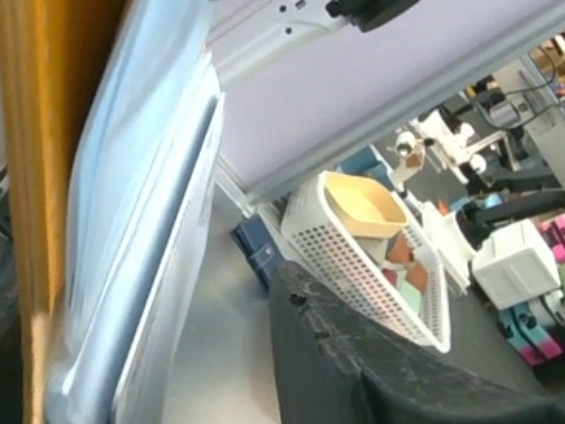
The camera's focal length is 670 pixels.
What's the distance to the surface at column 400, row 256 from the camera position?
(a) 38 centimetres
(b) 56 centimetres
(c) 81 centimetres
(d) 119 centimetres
d
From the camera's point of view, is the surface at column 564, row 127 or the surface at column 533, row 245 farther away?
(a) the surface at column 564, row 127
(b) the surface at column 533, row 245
b
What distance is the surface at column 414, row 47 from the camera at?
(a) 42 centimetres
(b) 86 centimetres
b
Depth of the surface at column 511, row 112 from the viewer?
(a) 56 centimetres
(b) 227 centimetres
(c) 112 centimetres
c
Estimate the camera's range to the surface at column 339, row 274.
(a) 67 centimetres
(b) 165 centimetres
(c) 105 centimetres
c
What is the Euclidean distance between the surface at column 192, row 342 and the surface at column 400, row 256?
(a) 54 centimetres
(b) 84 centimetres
a
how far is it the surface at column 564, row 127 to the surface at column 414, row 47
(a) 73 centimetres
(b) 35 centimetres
b
